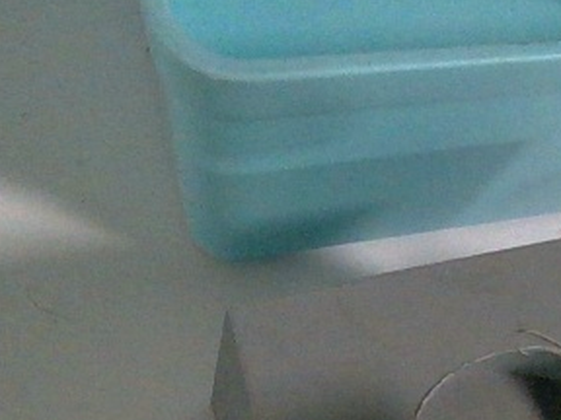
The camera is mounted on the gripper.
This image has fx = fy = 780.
Question: Give me the range from the camera to the point at (141, 366). Give it in centimeters. Say it as you would aloud.
Answer: Twenty centimetres.

Question: From the camera's point of view, how much farther is the point at (244, 265) than the point at (371, 152)? Give it in centimeters. Say it as you would aloud.
Answer: Six centimetres.

Question: Between the point at (505, 277) and the point at (74, 290), what's closest to the camera?
Answer: The point at (505, 277).

Question: Which is closest to the camera between the point at (18, 249) and the point at (413, 121)?
Answer: The point at (413, 121).

